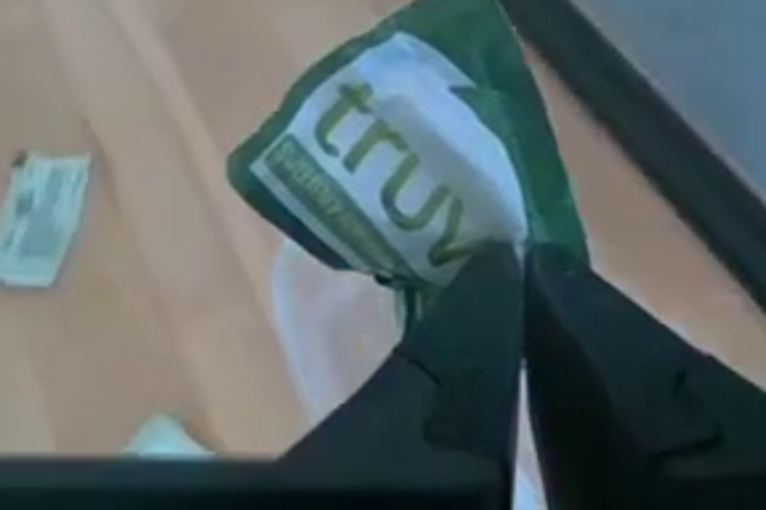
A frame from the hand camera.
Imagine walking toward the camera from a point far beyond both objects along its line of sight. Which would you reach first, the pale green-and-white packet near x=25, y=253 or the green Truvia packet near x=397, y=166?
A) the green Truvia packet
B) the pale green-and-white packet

B) the pale green-and-white packet

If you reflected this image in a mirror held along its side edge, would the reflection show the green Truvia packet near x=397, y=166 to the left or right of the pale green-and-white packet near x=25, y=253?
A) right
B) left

B) left

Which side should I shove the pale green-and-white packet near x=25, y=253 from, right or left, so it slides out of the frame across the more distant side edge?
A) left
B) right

A) left

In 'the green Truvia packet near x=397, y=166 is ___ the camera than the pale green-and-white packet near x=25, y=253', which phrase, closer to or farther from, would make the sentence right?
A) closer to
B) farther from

A) closer to

